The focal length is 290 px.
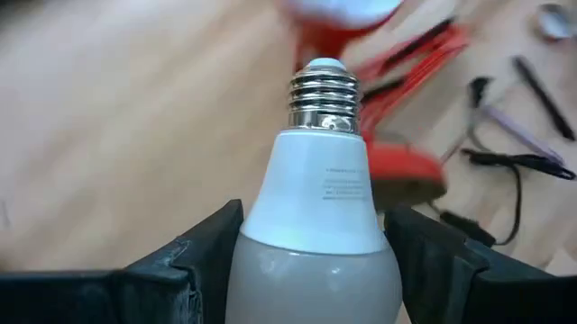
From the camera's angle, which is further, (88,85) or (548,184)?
(548,184)

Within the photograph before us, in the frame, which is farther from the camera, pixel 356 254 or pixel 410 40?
pixel 410 40

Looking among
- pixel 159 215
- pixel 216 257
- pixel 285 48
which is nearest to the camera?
pixel 216 257

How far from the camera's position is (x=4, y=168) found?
0.30 meters

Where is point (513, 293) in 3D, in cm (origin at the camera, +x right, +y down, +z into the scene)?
(4.0, 2.4, 5.2)

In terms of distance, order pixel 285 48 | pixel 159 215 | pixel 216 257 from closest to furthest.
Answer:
pixel 216 257 → pixel 159 215 → pixel 285 48

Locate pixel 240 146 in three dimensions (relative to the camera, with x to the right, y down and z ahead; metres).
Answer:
(-0.059, -0.022, 0.344)

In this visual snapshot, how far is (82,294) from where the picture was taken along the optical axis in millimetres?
34

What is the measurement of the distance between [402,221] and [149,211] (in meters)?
0.29

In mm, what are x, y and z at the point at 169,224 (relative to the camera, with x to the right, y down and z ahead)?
(-131, 65, 315)

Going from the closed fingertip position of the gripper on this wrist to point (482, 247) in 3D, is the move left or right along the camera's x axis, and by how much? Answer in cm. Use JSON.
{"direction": "right", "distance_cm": 3.5}

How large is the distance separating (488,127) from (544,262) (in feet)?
0.61

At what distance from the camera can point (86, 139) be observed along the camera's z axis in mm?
320

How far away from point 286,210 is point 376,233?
0.03 metres

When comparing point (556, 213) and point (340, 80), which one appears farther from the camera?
point (556, 213)

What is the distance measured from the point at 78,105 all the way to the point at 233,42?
195 millimetres

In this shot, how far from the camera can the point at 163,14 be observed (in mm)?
365

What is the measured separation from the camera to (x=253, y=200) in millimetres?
333

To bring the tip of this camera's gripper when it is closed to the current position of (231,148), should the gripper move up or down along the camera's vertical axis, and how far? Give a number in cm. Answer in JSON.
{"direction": "up", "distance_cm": 3.9}

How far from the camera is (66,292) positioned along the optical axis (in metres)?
0.03

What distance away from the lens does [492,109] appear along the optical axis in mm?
406

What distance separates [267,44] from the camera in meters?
0.38

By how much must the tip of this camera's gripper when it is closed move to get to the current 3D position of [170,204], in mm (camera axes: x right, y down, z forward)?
(-142, 25, 209)

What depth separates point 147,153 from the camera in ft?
1.07

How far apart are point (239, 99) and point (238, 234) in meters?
0.28

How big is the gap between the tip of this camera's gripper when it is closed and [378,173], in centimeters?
11.0

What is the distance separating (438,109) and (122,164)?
15.75 inches
